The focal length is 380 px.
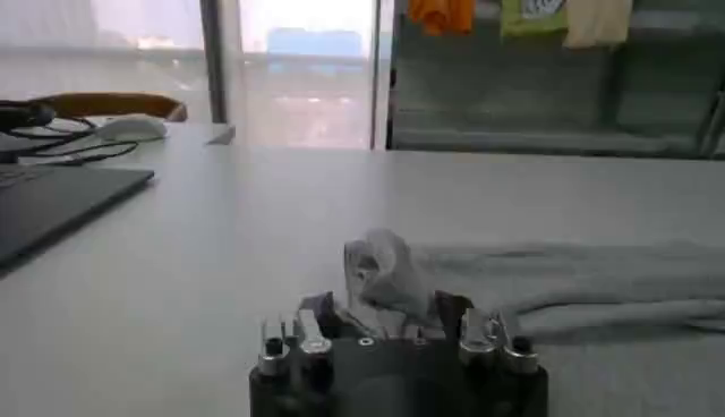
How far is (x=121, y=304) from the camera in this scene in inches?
8.64

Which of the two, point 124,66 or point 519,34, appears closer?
point 519,34

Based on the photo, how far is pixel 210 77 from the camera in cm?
162.5

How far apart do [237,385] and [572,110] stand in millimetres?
1697

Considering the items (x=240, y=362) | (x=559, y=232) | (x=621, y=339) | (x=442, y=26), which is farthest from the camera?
(x=442, y=26)

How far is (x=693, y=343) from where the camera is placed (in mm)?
205

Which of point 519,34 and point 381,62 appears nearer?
point 519,34

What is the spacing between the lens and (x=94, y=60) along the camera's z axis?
159.1 cm

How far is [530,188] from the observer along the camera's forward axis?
0.463m

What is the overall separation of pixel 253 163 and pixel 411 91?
3.546 feet

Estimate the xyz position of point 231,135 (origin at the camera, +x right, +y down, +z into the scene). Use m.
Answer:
(-0.268, -0.158, 0.756)

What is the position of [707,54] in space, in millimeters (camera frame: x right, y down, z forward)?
(1001, -461, 1086)

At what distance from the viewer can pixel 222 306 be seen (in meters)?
0.223

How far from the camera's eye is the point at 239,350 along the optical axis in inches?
7.48

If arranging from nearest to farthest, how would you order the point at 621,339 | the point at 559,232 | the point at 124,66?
the point at 621,339, the point at 559,232, the point at 124,66

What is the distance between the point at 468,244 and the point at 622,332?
0.403 feet

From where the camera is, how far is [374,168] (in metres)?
0.517

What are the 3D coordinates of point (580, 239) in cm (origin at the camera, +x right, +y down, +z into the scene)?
(19.3, 2.3, 33.1)

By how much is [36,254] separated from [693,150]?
1.513m

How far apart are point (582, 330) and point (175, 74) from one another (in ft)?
6.020

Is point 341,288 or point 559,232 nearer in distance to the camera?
point 341,288

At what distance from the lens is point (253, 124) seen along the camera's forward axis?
1709 mm

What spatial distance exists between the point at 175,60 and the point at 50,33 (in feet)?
1.630
